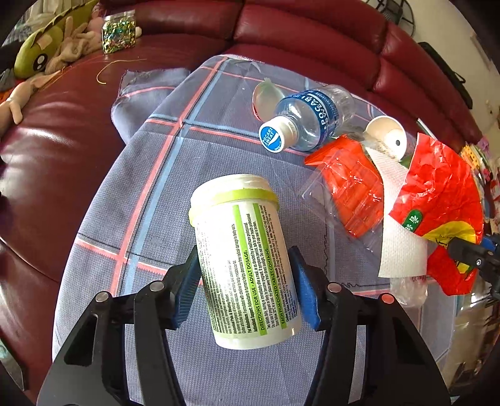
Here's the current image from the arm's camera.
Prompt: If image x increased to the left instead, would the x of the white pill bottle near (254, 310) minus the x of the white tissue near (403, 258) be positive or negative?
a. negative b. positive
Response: b

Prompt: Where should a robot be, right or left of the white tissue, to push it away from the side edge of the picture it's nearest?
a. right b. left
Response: a

